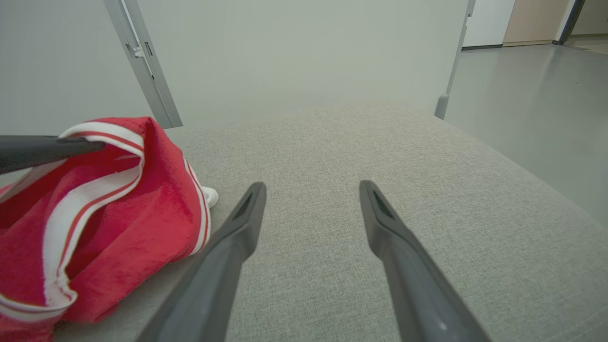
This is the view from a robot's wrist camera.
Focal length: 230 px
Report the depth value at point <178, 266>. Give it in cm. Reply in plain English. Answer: In camera coordinates, point <178, 266> has a depth of 20.5 cm.
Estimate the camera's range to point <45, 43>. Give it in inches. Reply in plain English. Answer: The estimated depth of point <45, 43> from the camera is 22.6 in.
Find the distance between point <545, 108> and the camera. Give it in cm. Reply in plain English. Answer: The camera is separated from point <545, 108> by 183.4 cm.
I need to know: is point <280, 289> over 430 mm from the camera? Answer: no
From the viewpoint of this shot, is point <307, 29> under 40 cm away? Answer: no
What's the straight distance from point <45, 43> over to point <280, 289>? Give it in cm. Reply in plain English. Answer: Point <280, 289> lies at a distance from point <45, 43> of about 88.1 cm.
